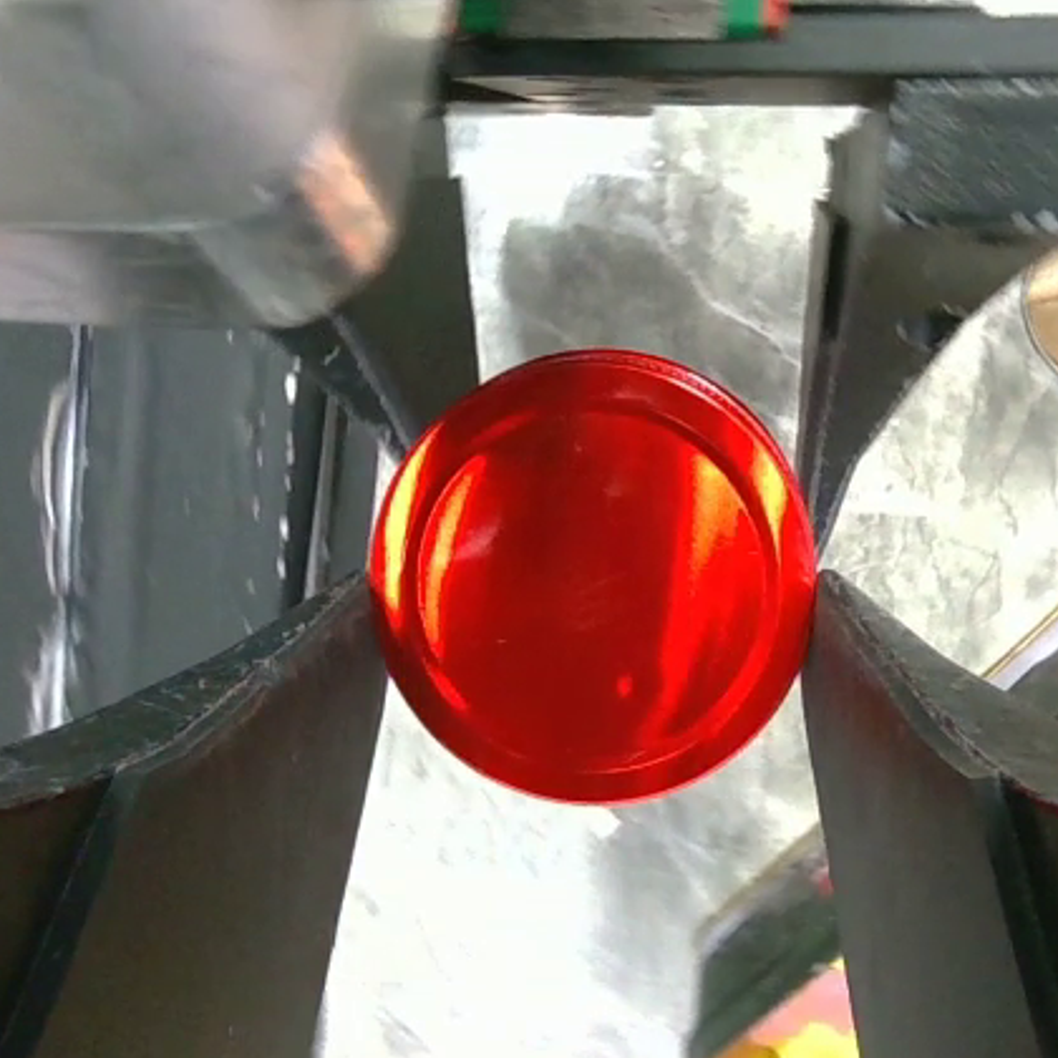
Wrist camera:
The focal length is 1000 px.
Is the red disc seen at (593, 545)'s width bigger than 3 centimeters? Yep
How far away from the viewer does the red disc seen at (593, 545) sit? About 13.5 centimeters
